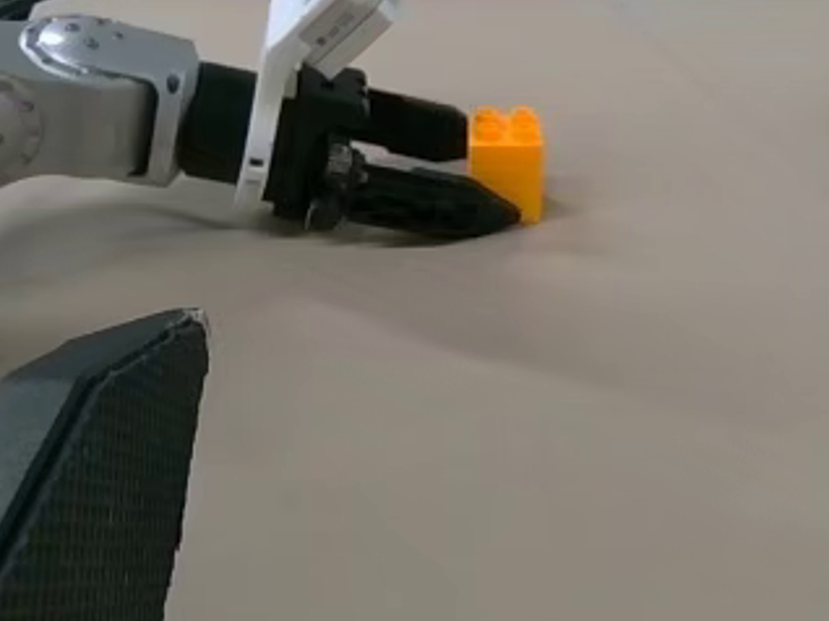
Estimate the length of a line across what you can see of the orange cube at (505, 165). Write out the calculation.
True size ~ 2.9 cm
Edge pixels: (470, 165), (543, 165)
Size in the image = 543 - 470 = 73 px
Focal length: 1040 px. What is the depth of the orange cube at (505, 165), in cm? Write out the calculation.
Distance = focal length * true size / size in the image = 1040 * 2.9 / 73 = 41.3 cm
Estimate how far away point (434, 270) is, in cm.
40.1
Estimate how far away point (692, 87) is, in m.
0.568
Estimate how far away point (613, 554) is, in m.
0.273
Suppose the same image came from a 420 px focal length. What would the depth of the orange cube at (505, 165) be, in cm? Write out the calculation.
Distance = focal length * true size / size in the image = 420 * 2.9 / 73 = 16.7 cm
